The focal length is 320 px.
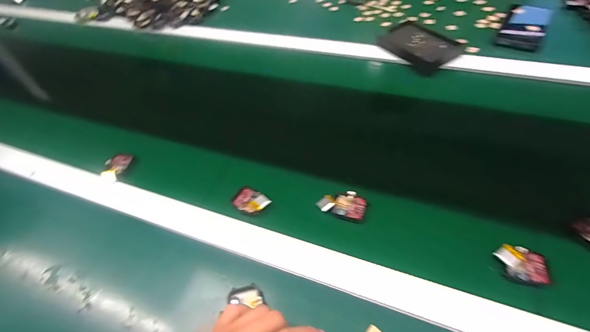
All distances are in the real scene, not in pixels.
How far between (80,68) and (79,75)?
3.3cm

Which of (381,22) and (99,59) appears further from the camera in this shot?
(99,59)

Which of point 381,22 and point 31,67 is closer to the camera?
point 381,22

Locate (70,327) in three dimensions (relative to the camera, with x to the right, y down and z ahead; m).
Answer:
(-0.258, 0.187, 0.366)

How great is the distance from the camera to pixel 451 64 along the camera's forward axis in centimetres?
56.6

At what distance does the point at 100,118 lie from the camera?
1276mm

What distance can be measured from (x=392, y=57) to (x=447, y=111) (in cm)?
19.0

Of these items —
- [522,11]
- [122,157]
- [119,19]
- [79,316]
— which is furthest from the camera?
[119,19]

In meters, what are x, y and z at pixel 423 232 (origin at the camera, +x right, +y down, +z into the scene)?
(0.169, 0.087, 0.414)

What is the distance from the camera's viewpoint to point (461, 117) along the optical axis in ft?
2.209

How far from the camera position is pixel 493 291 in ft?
1.150

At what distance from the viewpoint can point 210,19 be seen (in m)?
0.789

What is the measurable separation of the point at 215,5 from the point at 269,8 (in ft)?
0.457

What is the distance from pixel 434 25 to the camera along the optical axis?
26.56 inches

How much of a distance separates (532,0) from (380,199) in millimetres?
627

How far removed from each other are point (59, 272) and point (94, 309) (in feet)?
0.276

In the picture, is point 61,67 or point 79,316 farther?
point 61,67

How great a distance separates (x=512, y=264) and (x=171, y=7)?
2.889 feet

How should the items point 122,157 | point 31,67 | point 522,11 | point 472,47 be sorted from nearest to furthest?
point 122,157
point 472,47
point 522,11
point 31,67

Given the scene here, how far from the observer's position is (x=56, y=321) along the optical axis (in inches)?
14.64

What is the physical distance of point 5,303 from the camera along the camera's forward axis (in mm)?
397

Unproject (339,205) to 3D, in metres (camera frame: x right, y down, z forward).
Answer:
(0.059, 0.051, 0.413)

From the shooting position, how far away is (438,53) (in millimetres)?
578
